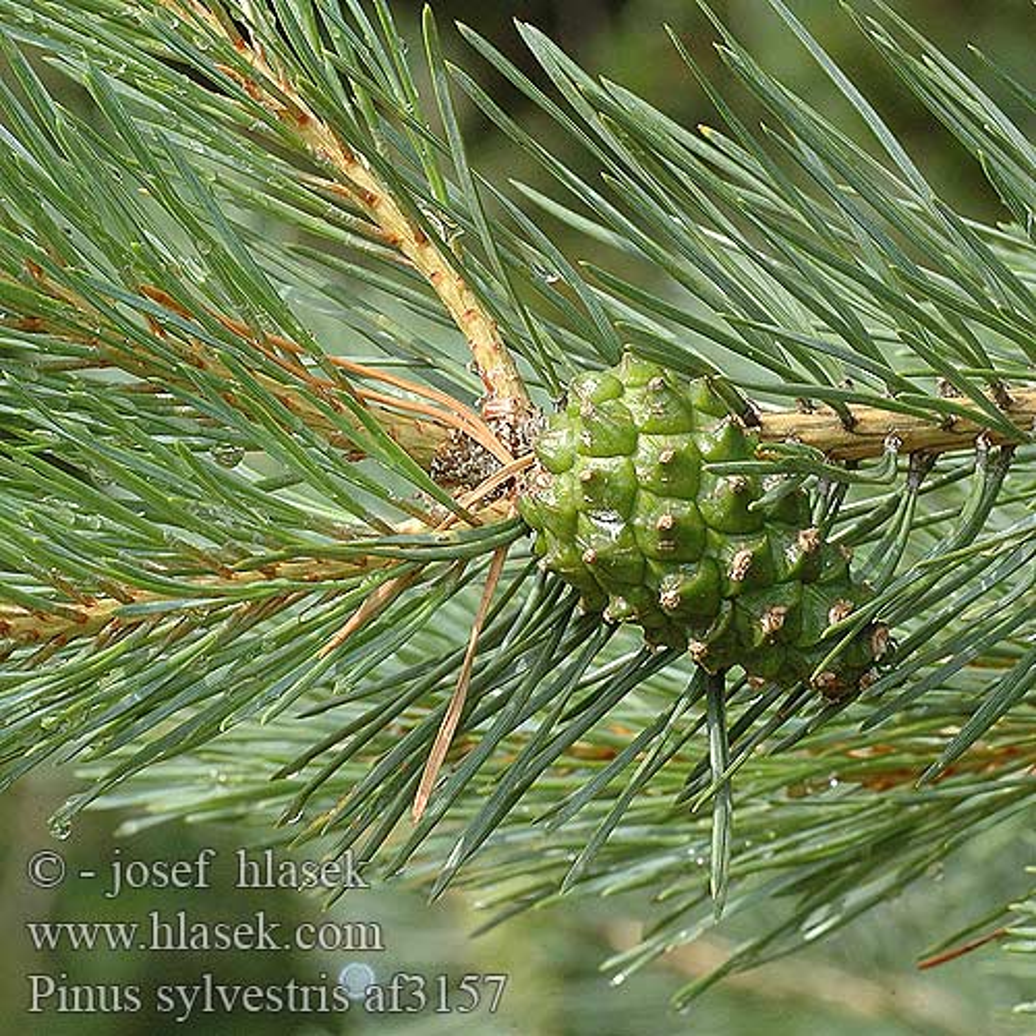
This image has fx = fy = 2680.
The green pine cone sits 0.277 m from the camera.
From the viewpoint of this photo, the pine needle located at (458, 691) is 0.290 m away.
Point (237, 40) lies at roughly 0.312 m from the camera.
